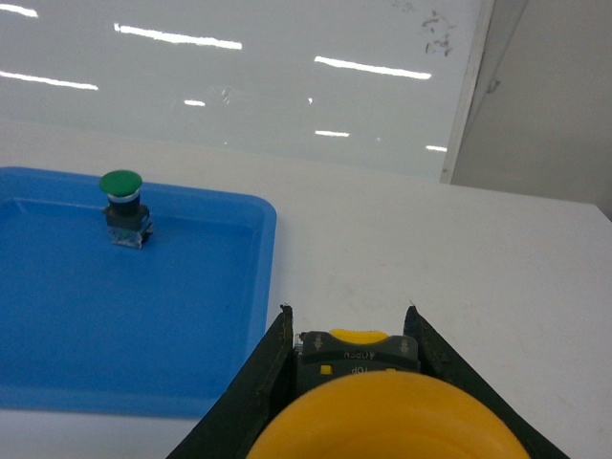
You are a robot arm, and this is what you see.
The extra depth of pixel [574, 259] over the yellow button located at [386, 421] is 47.1 centimetres.
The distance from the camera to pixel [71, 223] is 41.4 centimetres.
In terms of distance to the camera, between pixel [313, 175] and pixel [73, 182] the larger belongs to pixel [313, 175].
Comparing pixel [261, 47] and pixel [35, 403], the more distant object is pixel [261, 47].
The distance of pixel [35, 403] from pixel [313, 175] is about 42.5 centimetres.
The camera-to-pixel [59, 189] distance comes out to 42.6 centimetres.
